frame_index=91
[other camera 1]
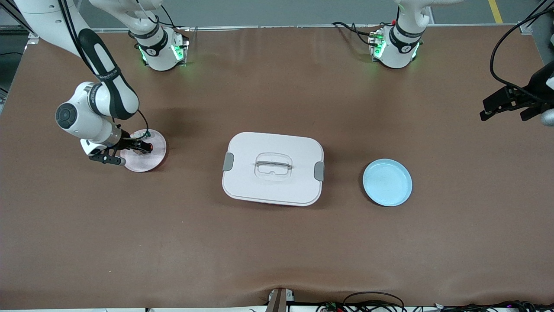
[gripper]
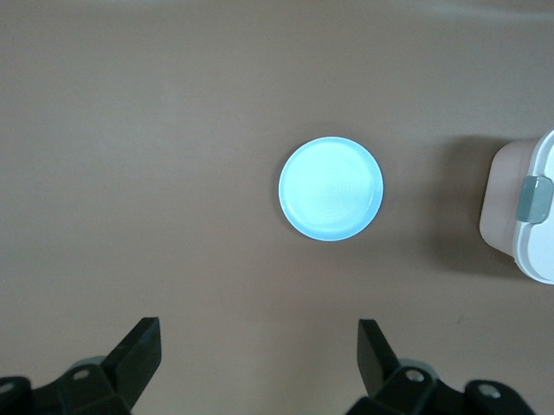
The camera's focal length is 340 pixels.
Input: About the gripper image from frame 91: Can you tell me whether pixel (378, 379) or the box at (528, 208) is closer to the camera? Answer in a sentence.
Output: Pixel (378, 379) and the box at (528, 208) differ in depth, and the closer of them is pixel (378, 379).
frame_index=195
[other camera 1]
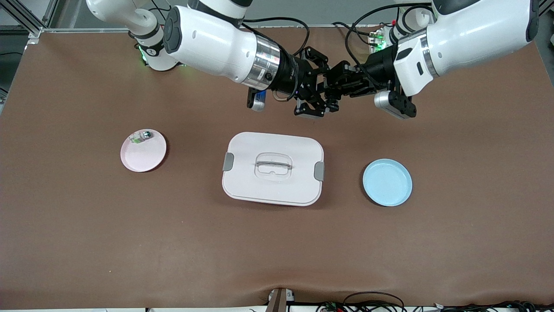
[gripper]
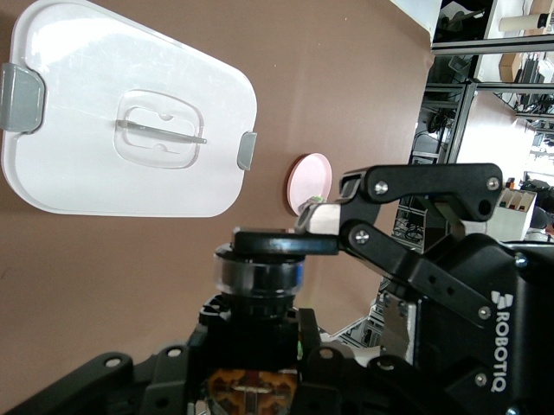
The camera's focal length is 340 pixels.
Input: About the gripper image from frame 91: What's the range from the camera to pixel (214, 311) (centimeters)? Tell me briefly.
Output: The distance between the lens and pixel (214, 311) is 64.4 centimeters.
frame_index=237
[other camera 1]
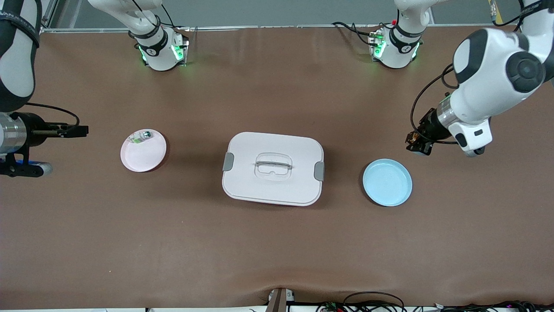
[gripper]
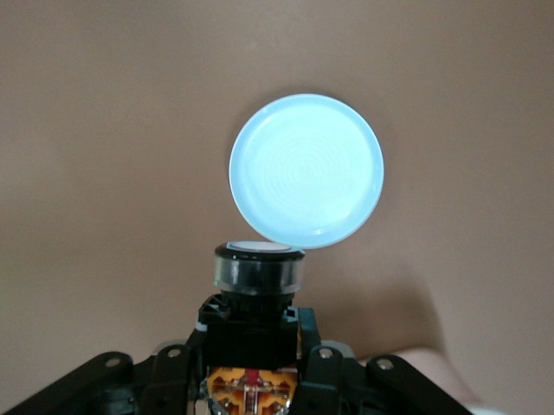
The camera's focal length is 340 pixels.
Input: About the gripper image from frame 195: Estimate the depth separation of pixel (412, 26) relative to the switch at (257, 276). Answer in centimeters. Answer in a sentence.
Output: Relative to the switch at (257, 276), pixel (412, 26) is further back by 103.9 centimeters.
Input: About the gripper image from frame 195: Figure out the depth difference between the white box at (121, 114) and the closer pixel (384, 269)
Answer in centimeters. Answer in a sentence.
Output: The camera's distance to the white box at (121, 114) is greater than its distance to pixel (384, 269) by 26.6 centimeters.
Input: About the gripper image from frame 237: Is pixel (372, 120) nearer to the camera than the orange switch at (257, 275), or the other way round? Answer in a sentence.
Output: Of the two, the orange switch at (257, 275) and pixel (372, 120), the one nearest the camera is the orange switch at (257, 275).
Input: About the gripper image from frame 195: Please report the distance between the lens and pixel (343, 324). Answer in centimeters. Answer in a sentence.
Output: The estimated depth of pixel (343, 324) from the camera is 140.0 centimeters.
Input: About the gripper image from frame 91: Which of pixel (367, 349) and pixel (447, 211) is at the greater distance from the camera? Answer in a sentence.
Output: Between pixel (367, 349) and pixel (447, 211), the greater distance from the camera belongs to pixel (447, 211).
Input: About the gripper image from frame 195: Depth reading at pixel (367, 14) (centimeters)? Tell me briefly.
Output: The distance from the camera to pixel (367, 14) is 95.5 centimeters.
